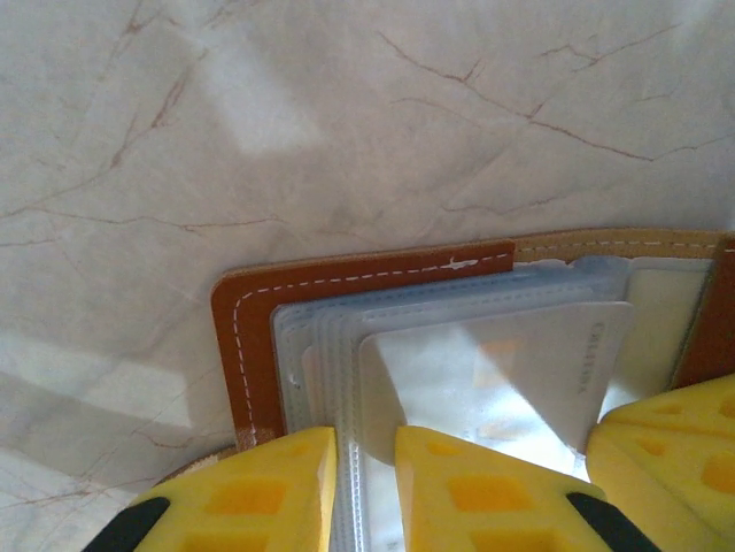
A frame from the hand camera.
Please verify whether the lens is less than 0.2 metres from the spot at pixel <422, 123>. Yep.
So how far away from us is the spot at pixel <394, 438> in this picture? 0.091 metres.
Would you say the spot at pixel <176, 104> or the spot at pixel <121, 459> is farther from the camera? The spot at pixel <121, 459>.
I want to know how far the spot at pixel <592, 32> is from the camera. 0.075 metres.
From where this photo was taken, how far away is the spot at pixel <477, 406>? 0.092 metres.
